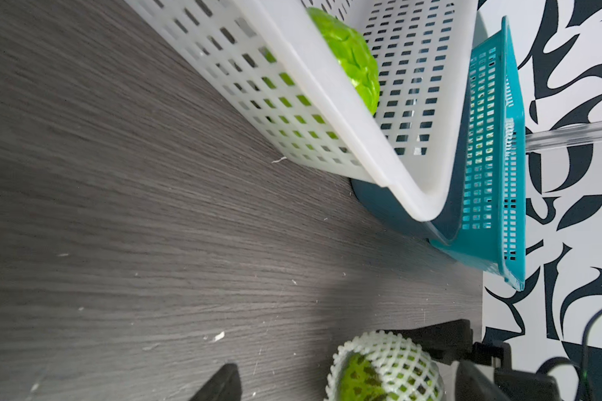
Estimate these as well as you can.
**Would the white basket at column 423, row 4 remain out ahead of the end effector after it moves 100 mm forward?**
Yes

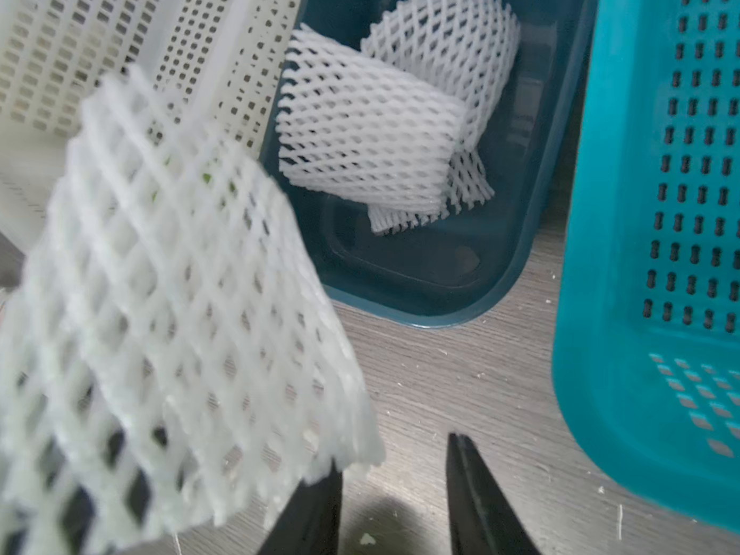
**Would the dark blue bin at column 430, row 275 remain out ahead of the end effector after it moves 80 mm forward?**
Yes

